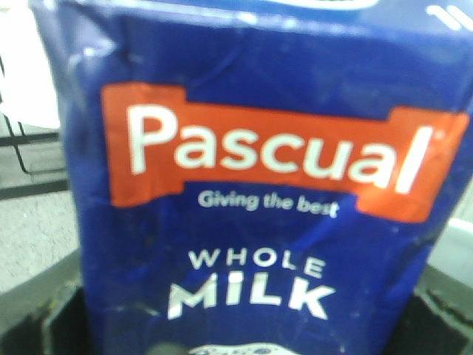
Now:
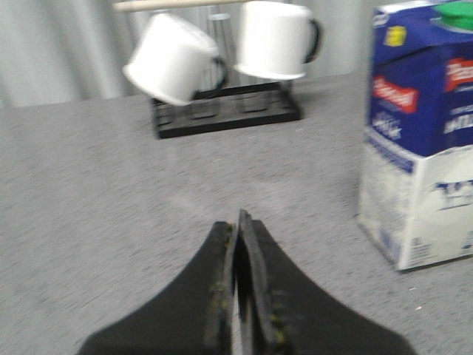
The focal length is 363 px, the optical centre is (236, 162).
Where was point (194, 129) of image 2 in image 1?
out of view
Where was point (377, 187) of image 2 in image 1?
out of view
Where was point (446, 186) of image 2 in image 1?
out of view
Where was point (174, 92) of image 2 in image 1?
out of view
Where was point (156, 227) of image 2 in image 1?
out of view
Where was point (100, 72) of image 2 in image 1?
out of view
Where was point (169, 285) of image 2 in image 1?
on the gripper
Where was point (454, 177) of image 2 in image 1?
out of view
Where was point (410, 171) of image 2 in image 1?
out of view
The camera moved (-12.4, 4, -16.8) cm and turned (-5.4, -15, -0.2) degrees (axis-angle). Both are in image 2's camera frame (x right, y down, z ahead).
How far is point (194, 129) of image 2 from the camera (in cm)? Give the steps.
Same point in image 1: out of view, so can't triangulate
Depth ≈ 54.1 cm
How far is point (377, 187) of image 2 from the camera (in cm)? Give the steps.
Same point in image 1: out of view, so can't triangulate
Depth ≈ 31.4 cm
